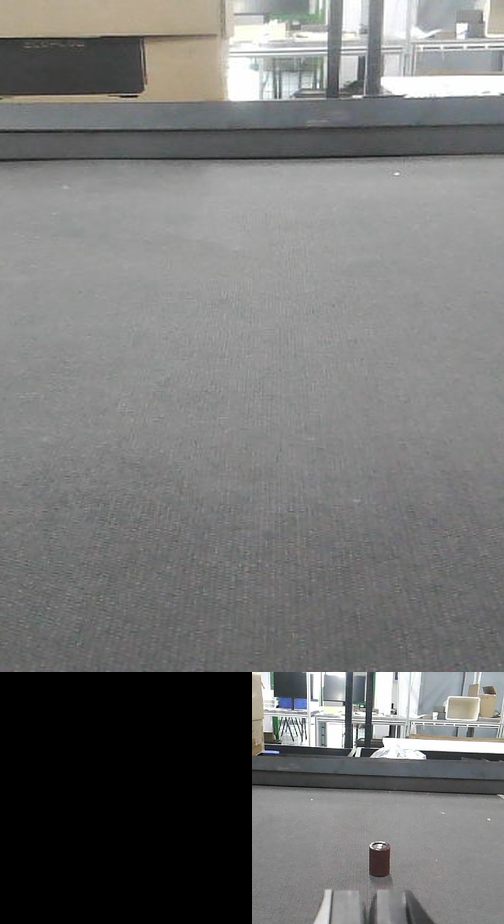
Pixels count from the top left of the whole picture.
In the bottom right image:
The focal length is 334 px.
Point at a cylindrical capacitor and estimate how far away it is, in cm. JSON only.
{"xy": [381, 859], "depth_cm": 45.7}
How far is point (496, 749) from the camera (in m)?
2.130
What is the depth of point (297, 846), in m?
0.553
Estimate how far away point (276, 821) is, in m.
0.657
